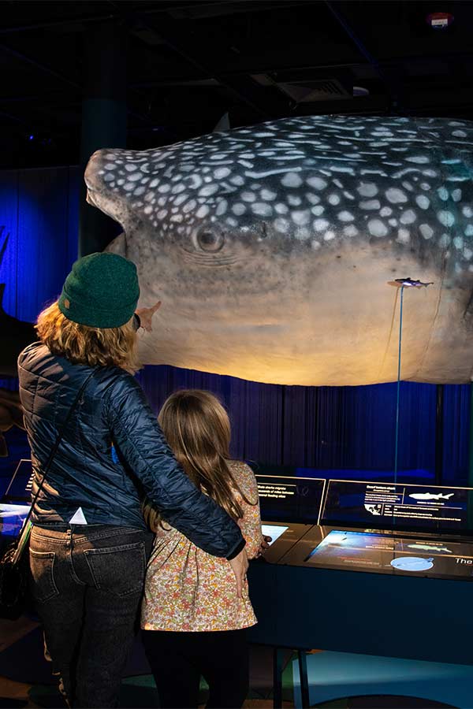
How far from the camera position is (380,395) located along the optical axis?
528 cm

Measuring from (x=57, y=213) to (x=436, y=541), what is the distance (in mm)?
4122

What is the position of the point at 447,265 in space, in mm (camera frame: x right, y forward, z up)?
(546, 2033, 231)

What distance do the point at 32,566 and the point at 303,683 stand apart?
3.37 ft

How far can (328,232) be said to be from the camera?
2.00 m

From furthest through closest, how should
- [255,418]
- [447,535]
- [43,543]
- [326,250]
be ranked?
[255,418] > [447,535] > [326,250] > [43,543]

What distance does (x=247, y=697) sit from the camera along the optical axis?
255 cm

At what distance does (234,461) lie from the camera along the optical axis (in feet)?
6.00

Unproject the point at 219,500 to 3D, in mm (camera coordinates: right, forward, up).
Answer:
(-36, 1685, -313)

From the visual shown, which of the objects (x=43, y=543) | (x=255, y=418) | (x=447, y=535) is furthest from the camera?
(x=255, y=418)

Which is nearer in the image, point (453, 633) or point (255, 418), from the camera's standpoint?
point (453, 633)

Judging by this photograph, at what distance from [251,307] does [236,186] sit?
12.7 inches

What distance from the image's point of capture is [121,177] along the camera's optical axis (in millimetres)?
2207

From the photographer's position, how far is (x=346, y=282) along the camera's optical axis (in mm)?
2025

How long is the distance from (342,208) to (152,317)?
23.5 inches

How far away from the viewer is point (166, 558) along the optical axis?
1664 mm

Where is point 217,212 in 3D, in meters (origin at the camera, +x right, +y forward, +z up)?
(-0.05, 2.04, 0.37)

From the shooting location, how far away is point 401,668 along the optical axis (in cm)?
270

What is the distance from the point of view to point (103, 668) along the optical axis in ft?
4.95

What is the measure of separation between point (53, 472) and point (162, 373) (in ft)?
13.0

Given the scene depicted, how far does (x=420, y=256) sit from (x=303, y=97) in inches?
105

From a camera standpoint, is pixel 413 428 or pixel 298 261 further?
pixel 413 428

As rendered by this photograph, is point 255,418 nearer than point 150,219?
No
